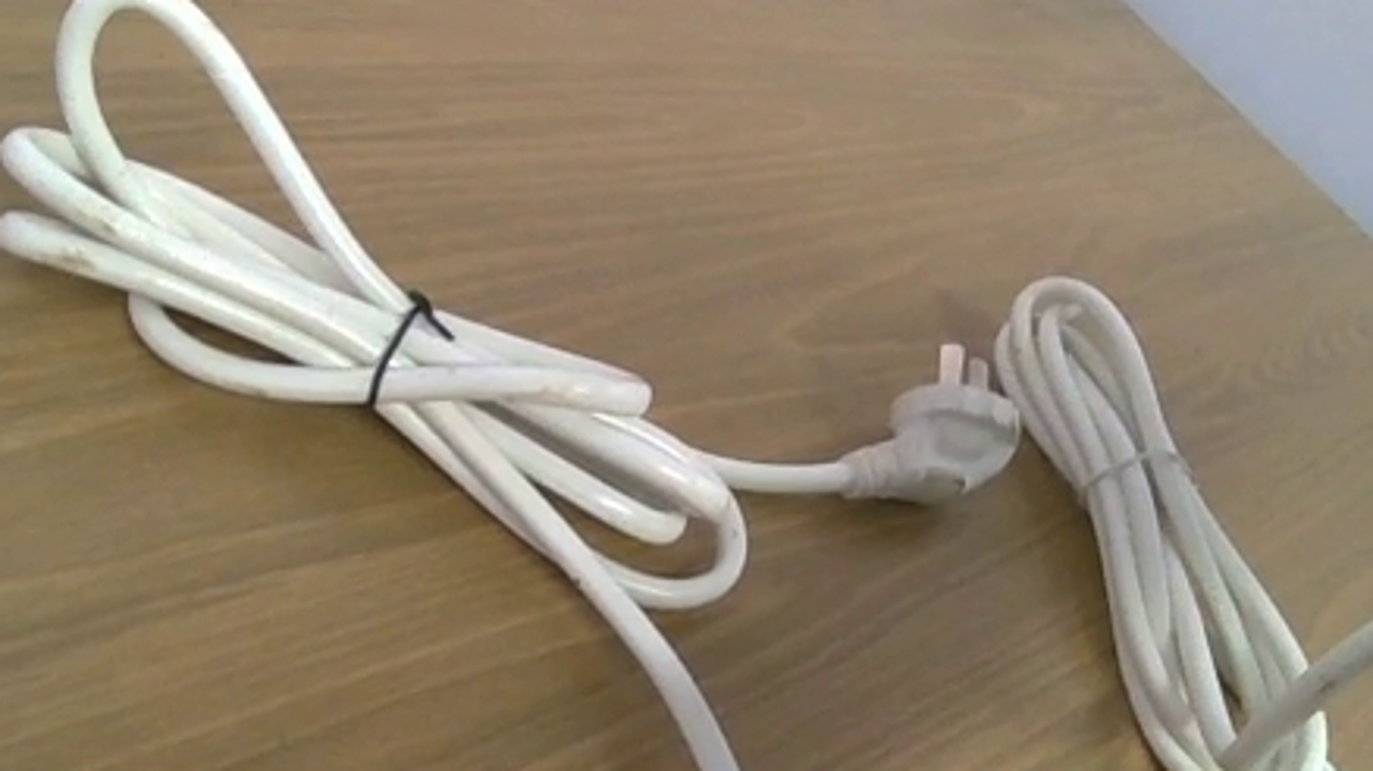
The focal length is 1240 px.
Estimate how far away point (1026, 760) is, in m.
0.299
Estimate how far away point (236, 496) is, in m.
0.248
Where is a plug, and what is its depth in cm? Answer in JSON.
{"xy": [954, 443], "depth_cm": 32.6}
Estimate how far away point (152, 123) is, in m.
0.304
